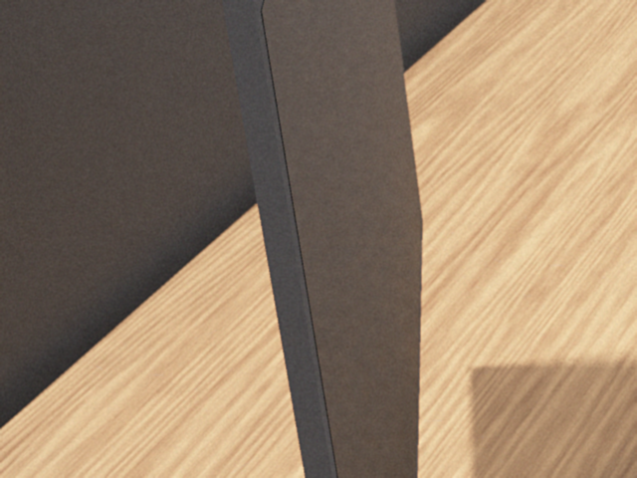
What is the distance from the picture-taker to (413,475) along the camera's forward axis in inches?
32.51

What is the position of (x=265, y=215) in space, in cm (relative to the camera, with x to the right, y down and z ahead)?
(-1.4, -0.6, 49.4)

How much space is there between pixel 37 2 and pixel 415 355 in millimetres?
413

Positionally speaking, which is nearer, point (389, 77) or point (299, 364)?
point (299, 364)

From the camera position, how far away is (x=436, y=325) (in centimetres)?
119.6

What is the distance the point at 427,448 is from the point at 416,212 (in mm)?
141

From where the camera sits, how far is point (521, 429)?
3.516ft

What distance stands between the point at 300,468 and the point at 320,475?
541mm

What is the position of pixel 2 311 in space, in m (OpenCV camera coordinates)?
(-0.205, 0.047, 1.186)

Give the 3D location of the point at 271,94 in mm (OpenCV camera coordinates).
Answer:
(-12, -38, 482)

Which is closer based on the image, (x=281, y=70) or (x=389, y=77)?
(x=281, y=70)

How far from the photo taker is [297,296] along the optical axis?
1.656 ft

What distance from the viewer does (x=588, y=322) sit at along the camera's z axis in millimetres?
1172

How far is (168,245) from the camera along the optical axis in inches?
53.08

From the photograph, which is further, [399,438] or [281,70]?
[399,438]

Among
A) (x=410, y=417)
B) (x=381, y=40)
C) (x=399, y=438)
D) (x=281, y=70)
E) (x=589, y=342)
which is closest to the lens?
(x=281, y=70)

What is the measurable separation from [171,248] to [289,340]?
847 millimetres

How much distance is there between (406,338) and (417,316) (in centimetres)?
9.3

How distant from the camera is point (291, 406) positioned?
3.710 feet

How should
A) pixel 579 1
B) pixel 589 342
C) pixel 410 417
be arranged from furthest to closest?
pixel 579 1, pixel 589 342, pixel 410 417

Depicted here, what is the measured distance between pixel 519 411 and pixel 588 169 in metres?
0.334

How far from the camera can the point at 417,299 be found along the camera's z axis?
97.2cm

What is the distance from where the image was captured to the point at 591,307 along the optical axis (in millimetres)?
1188
